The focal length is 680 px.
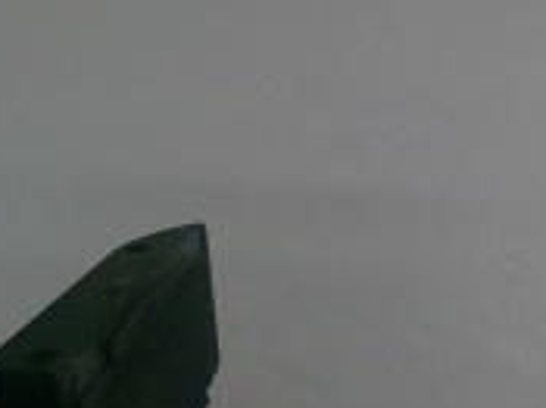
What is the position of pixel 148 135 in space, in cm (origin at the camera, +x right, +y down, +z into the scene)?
(-3.0, -1.7, 18.5)

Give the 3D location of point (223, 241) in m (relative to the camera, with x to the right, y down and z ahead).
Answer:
(-0.011, 0.009, 0.164)

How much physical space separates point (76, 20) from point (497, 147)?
12.7cm

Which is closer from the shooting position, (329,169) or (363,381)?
(363,381)

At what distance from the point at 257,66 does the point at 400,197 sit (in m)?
0.061

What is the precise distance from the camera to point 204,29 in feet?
0.706

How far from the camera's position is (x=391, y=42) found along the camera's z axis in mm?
216

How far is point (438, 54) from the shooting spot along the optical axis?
21.4 centimetres

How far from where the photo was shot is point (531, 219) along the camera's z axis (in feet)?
0.561

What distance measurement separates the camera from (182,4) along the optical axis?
0.222 m

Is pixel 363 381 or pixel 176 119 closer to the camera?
pixel 363 381

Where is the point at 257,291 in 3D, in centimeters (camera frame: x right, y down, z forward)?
(-0.3, 2.0, 15.5)

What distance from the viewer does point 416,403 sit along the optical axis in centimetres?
13.7

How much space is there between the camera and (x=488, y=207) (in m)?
0.173

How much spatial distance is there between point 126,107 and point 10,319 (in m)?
0.068

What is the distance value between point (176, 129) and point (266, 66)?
0.119ft

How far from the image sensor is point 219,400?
13.7cm

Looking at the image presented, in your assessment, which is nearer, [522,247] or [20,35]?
[522,247]

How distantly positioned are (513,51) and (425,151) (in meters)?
0.059

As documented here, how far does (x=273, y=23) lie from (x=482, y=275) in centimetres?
10.7

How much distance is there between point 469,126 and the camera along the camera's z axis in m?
0.193
